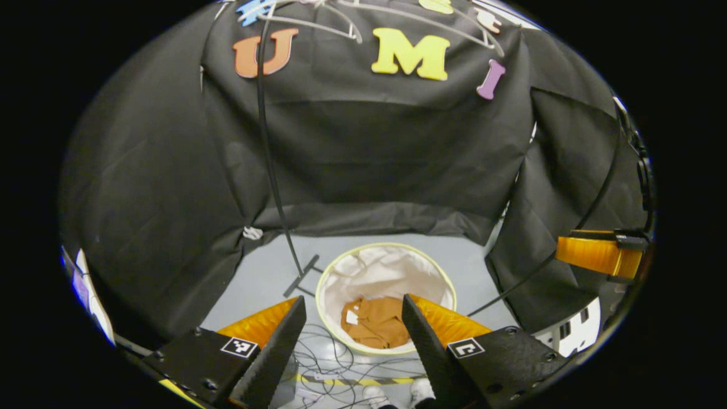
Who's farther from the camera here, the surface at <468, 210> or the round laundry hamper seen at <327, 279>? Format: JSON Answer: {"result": "surface at <468, 210>"}
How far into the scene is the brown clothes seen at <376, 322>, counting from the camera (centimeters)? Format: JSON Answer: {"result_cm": 58.4}
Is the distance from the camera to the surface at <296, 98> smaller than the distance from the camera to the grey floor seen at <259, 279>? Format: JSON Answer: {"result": true}
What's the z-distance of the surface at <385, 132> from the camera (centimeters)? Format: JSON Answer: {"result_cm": 81.7}
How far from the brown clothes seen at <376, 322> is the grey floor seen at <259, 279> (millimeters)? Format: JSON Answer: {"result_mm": 636}
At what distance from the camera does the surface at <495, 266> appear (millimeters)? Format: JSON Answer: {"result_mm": 913}
